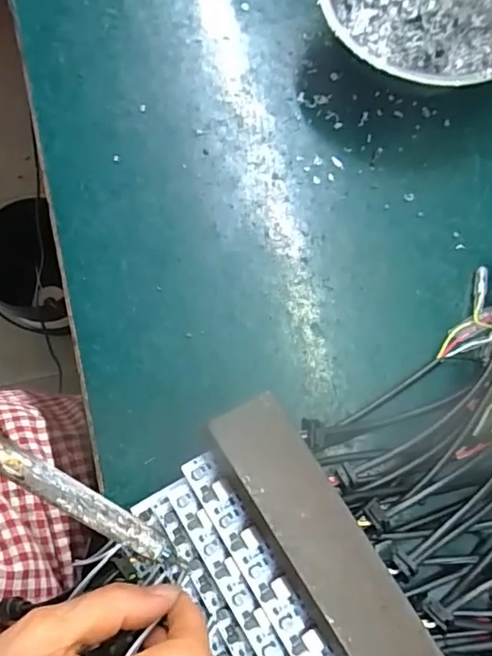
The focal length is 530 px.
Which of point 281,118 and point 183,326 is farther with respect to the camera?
point 281,118

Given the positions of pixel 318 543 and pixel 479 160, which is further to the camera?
pixel 479 160

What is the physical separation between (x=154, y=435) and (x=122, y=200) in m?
0.140

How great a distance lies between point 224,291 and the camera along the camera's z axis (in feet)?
0.990

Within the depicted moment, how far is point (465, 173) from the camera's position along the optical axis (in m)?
0.345

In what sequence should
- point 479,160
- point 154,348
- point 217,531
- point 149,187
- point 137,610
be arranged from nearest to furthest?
point 137,610 < point 217,531 < point 154,348 < point 149,187 < point 479,160

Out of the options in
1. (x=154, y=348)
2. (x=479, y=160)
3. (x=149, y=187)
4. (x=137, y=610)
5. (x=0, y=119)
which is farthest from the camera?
(x=0, y=119)

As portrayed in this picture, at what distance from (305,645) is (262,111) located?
0.965 ft

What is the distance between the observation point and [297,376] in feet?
0.957

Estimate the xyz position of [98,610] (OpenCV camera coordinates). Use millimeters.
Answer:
(-60, 114, 198)

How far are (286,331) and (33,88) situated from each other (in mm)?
221

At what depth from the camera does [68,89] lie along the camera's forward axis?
0.335 meters

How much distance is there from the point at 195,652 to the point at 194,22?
1.183 feet

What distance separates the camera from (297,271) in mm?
312

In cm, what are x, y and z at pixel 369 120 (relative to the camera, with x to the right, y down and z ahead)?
(7.2, -12.4, 35.1)

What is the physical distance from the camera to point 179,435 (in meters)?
0.272

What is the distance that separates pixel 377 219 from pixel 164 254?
12.5 cm

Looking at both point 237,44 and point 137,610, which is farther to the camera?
point 237,44

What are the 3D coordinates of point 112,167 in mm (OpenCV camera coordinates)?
(-81, -94, 321)

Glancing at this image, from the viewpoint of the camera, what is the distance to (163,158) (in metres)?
0.324

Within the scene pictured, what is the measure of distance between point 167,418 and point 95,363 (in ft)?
0.165

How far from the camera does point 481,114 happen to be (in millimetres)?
360

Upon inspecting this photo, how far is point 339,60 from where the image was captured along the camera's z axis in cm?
36.3
